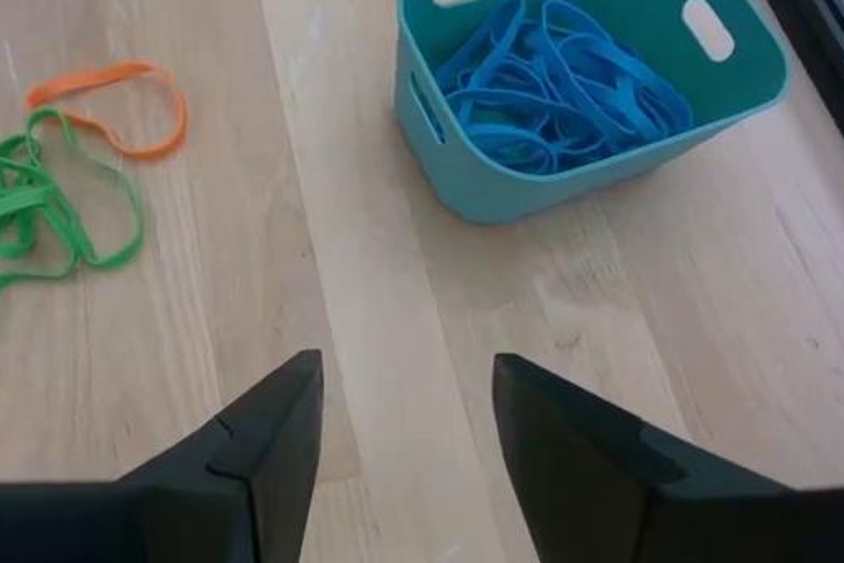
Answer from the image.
Prompt: how far is the hand from the teal basket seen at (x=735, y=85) at the finger tips
Response: About 22.5 centimeters

